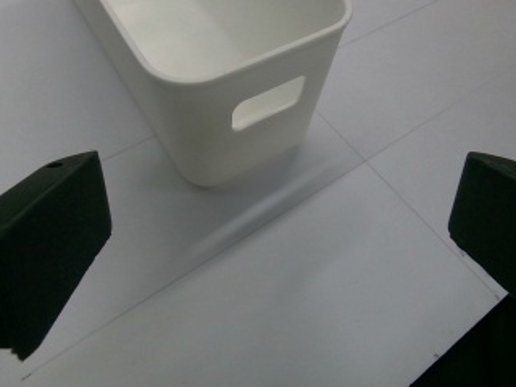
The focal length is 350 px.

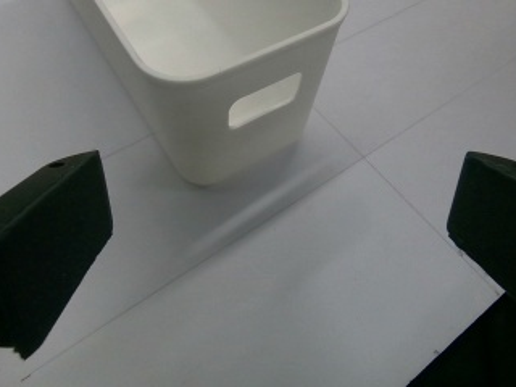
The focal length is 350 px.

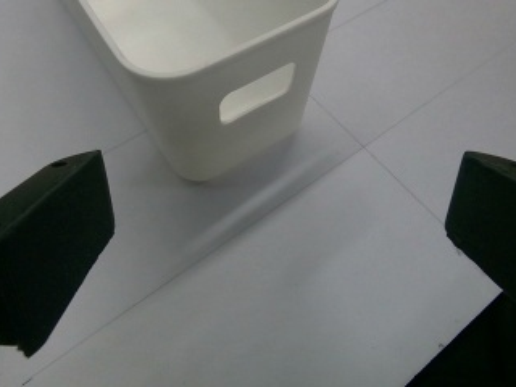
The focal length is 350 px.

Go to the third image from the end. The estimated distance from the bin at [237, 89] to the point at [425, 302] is 6 inches.
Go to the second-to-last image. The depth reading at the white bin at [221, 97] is 6 inches.
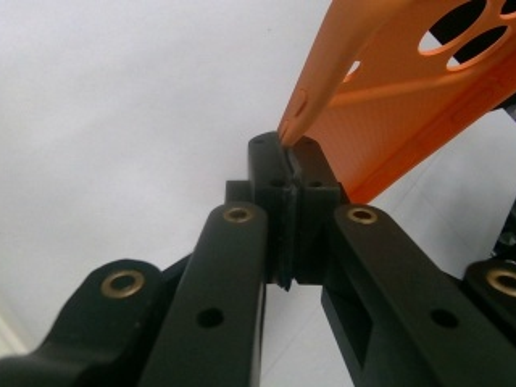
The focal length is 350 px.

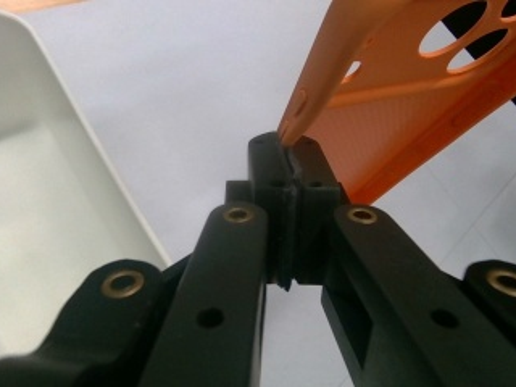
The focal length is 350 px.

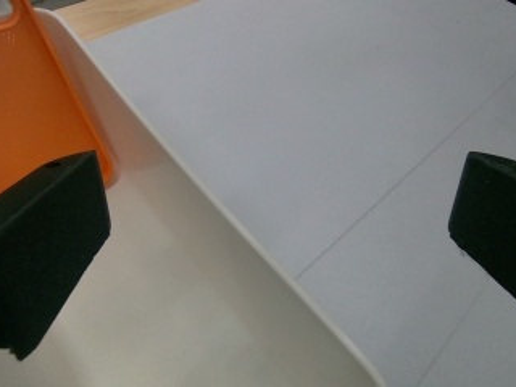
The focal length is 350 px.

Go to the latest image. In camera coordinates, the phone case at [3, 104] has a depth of 8 inches.
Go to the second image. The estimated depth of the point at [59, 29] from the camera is 11 inches.
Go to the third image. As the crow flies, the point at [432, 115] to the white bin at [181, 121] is 7 inches.
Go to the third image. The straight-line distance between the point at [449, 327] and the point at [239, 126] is 6 inches.
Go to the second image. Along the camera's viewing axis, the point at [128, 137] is 9 inches out.
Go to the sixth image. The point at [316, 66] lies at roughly 14 inches from the camera.
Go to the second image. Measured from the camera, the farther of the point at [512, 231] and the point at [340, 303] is the point at [340, 303].
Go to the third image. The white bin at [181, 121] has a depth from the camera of 6 inches.
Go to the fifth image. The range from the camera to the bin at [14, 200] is 9 inches.
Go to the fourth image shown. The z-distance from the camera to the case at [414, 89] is 5 inches.
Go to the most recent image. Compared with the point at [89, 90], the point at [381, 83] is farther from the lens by 6 inches.
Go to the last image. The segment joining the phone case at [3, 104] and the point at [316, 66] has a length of 11 inches.
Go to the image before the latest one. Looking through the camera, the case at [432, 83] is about 5 inches away.
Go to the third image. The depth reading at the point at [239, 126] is 7 inches.
